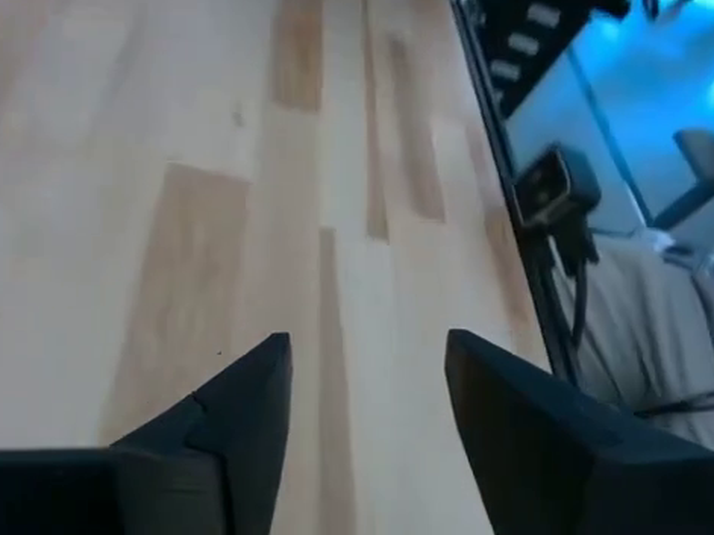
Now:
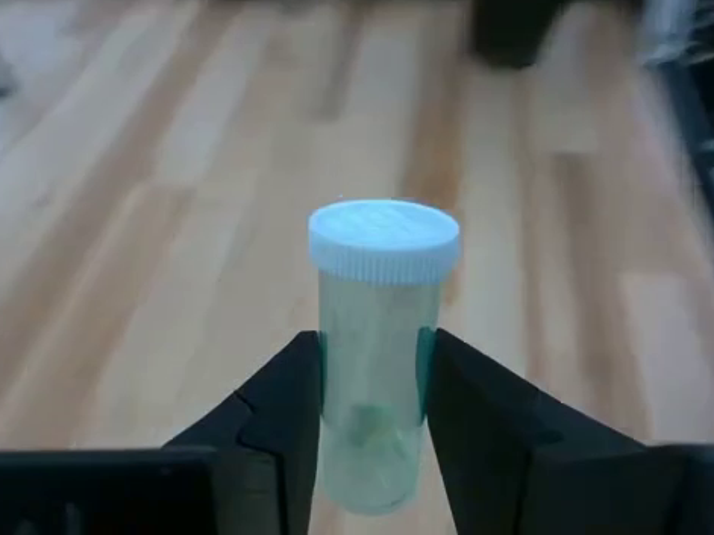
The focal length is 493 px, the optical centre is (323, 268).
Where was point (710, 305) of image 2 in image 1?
[478, 142]
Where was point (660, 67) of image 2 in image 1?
[456, 3]
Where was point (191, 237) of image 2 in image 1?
[86, 29]
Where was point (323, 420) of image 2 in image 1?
moved
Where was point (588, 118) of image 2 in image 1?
[411, 22]
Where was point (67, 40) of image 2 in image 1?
out of view
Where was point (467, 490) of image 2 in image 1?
on the gripper
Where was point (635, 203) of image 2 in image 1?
[439, 79]
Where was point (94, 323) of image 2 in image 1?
out of view
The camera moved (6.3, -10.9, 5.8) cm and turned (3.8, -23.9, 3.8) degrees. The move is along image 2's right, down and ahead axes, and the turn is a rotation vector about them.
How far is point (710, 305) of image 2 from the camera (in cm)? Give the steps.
In image 1: (478, 142)
Lens distortion: small
With the camera's turn undone = (478, 142) rotated by (-3.8, 23.9, -3.8) degrees = (739, 128)
Parallax in y = 128 - 305 = -177 px
Pixels from centre = 128 - 268 = -140 px
Depth = (focal length * move down - pixels from centre * move ahead) / parallax = (493 * (-10.9) - (-140) * 5.8) / (-177) = (-5373.7 - (-812)) / (-177) = -4561.7 / (-177) = 25.8 cm
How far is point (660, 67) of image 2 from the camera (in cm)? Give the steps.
In image 1: (456, 3)
Lens distortion: small
With the camera's turn undone = (456, 3) rotated by (-3.8, 23.9, -3.8) degrees = (688, -27)
Parallax in y = -27 - 67 = -94 px
Pixels from centre = -27 - 268 = -295 px
Depth = (focal length * move down - pixels from centre * move ahead) / parallax = (493 * (-10.9) - (-295) * 5.8) / (-94) = (-5373.7 - (-1711)) / (-94) = -3662.7 / (-94) = 39.0 cm
